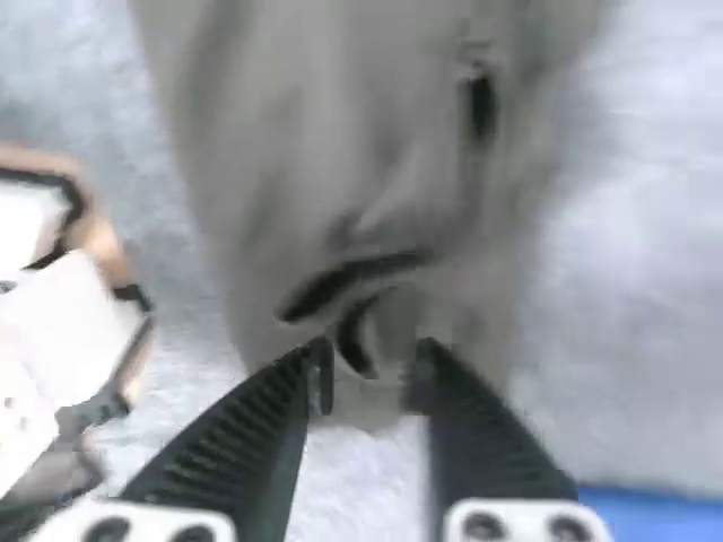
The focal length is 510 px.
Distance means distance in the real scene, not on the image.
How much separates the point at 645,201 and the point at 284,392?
152mm

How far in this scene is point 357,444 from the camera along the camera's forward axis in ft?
0.834

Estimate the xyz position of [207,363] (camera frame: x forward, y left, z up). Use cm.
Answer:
(23.7, 6.9, -4.4)

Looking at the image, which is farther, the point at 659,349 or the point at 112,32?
the point at 659,349

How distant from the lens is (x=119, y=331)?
8.48 inches

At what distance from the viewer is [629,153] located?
0.179 m

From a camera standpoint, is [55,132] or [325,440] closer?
[55,132]

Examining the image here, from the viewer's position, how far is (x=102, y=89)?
0.602ft

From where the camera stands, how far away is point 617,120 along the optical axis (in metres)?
0.175

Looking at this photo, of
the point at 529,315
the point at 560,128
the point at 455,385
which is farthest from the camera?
the point at 529,315

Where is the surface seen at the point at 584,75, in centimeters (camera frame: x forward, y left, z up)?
(16.6, -7.4, 6.2)

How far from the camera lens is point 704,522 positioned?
245 millimetres

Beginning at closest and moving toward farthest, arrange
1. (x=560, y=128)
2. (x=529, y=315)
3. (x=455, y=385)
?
(x=455, y=385)
(x=560, y=128)
(x=529, y=315)

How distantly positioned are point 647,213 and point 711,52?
56mm

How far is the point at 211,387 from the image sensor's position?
244 millimetres

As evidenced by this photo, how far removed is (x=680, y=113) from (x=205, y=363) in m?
0.213

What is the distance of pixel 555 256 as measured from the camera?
20.0 cm

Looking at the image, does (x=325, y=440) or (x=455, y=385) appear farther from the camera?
(x=325, y=440)

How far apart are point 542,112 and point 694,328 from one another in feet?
0.388

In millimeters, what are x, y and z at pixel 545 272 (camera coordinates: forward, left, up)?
(203, -75, -2)

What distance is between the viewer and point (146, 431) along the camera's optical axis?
26.2cm

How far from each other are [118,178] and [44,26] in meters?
0.056

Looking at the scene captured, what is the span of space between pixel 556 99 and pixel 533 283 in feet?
0.240
